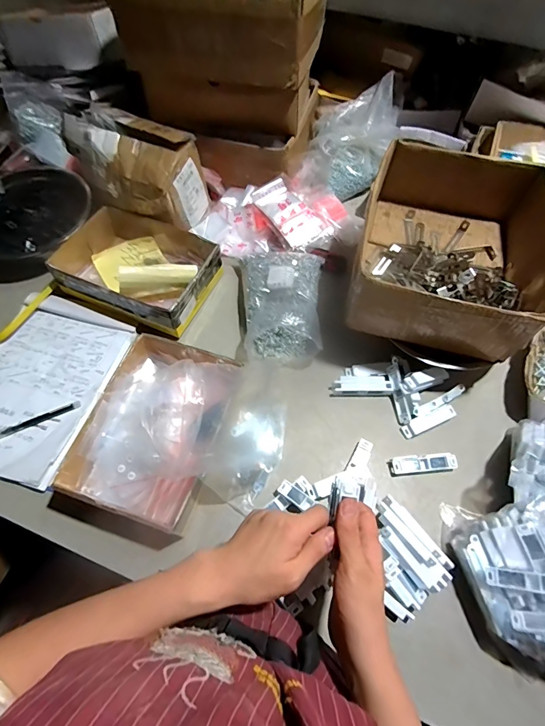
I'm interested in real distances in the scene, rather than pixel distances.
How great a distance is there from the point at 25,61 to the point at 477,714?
4.599ft

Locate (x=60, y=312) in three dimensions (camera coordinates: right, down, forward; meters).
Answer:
(-0.377, -0.091, 0.681)

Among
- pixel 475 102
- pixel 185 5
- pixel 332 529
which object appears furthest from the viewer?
pixel 475 102

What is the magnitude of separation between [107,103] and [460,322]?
76.1 cm

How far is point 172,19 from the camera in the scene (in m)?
0.58

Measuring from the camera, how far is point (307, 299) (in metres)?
0.65

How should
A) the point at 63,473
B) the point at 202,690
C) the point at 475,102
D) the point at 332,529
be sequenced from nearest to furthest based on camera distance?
1. the point at 202,690
2. the point at 332,529
3. the point at 63,473
4. the point at 475,102

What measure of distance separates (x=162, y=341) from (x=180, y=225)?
26.9 centimetres

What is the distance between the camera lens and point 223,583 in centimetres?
36.0

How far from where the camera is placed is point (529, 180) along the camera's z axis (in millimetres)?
608

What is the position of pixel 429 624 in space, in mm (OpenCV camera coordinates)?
(195, 327, 478)

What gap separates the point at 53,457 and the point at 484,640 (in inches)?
24.21

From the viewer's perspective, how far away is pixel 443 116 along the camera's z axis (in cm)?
84.9

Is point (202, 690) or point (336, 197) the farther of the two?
point (336, 197)

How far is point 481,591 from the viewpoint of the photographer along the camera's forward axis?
0.46m

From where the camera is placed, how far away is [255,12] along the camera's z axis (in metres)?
0.55

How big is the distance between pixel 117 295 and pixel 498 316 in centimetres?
55.3

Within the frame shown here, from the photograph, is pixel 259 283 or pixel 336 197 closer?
pixel 259 283

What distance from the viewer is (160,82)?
67.3 cm

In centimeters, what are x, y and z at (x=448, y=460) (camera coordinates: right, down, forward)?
(26.0, 14.3, 56.6)

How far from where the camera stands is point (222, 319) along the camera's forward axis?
2.289ft

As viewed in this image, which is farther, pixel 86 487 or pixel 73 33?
pixel 73 33

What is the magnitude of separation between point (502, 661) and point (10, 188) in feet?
3.62
